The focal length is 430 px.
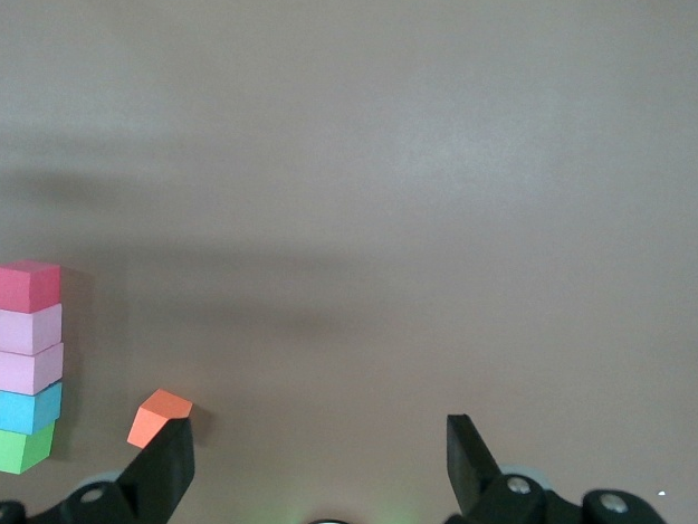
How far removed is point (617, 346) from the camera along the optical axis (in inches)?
24.50

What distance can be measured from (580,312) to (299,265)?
16.22 inches

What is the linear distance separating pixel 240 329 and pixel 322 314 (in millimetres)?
129

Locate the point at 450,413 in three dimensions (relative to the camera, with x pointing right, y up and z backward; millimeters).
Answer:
(156, -233, -658)

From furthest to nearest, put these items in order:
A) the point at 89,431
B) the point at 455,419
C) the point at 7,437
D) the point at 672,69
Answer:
the point at 89,431, the point at 7,437, the point at 672,69, the point at 455,419

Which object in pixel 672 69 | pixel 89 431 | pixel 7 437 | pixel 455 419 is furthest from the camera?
pixel 89 431

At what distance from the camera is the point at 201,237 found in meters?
0.64

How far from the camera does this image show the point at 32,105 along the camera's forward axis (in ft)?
2.06

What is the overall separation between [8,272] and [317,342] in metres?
0.45

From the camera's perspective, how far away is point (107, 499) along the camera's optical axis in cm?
10.0

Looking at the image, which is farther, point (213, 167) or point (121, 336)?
point (121, 336)

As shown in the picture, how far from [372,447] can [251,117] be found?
20.83 inches

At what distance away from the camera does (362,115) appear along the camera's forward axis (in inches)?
23.51

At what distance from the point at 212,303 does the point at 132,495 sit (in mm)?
567

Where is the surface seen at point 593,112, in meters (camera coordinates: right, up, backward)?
(0.327, 0.200, -0.574)

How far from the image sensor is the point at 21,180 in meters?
0.65

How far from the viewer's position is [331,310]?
0.65 metres

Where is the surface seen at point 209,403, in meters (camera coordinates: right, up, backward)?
(-0.223, -0.226, -0.686)

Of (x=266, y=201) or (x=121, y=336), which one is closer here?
(x=266, y=201)

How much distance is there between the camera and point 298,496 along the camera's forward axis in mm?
701

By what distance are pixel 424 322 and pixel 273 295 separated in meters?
0.23

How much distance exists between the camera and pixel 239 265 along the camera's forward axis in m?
0.65

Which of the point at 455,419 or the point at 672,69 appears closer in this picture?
the point at 455,419
